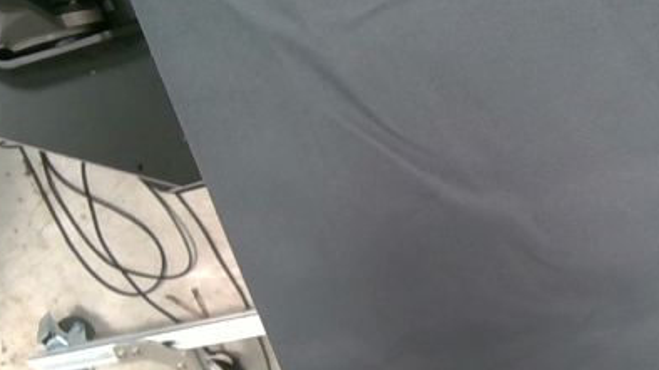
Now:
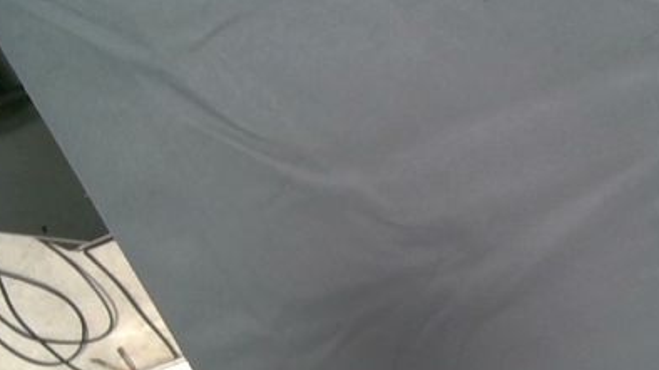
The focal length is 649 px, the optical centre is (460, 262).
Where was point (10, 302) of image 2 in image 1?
[99, 228]
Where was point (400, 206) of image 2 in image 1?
[559, 244]
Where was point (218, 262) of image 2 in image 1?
[336, 275]
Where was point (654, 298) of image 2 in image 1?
out of view
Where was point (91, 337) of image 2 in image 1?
[169, 274]
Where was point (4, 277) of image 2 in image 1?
[96, 203]
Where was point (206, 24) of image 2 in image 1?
out of view
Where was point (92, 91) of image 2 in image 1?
[225, 62]
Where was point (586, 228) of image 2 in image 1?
out of view
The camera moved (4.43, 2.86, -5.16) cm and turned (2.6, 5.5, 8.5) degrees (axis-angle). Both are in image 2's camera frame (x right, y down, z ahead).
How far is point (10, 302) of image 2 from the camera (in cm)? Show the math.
In image 1: (99, 228)
Lens distortion: too large to triangulate
Depth: about 124.0 cm
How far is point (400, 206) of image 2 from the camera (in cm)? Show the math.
In image 1: (559, 244)
Lens distortion: small
With the camera's turn undone = (559, 244) rotated by (-2.6, -5.5, -8.5) degrees = (495, 264)
Parallax in x = 495 - 400 = 95 px
Pixels from centre = 495 - 460 = 35 px
Depth = (focal length * move right - pixels from centre * move ahead) / parallax = (649 * 4.43 - 35 * (-5.16)) / 95 = (2875.07 - (-180.6)) / 95 = 3055.67 / 95 = 32.2 cm
